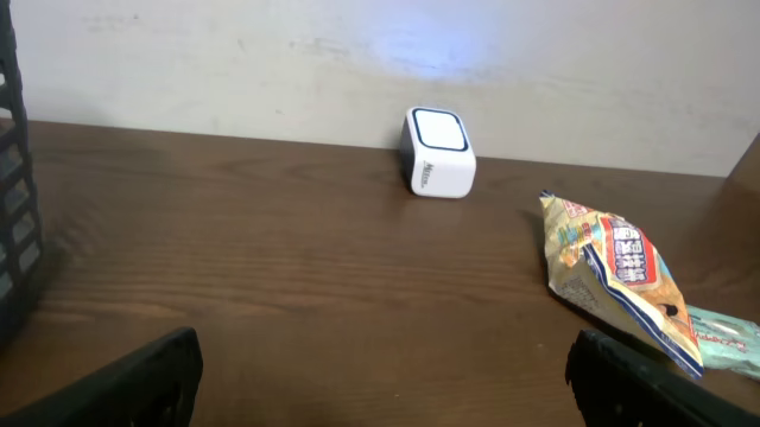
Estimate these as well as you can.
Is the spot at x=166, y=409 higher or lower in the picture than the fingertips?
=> lower
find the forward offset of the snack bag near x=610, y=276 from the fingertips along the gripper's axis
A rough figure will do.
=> 22 centimeters
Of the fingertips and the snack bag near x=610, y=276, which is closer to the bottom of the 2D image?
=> the fingertips
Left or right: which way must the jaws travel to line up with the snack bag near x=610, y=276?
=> right
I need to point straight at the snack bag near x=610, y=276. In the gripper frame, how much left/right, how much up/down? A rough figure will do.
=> 21 centimeters right and 13 centimeters down
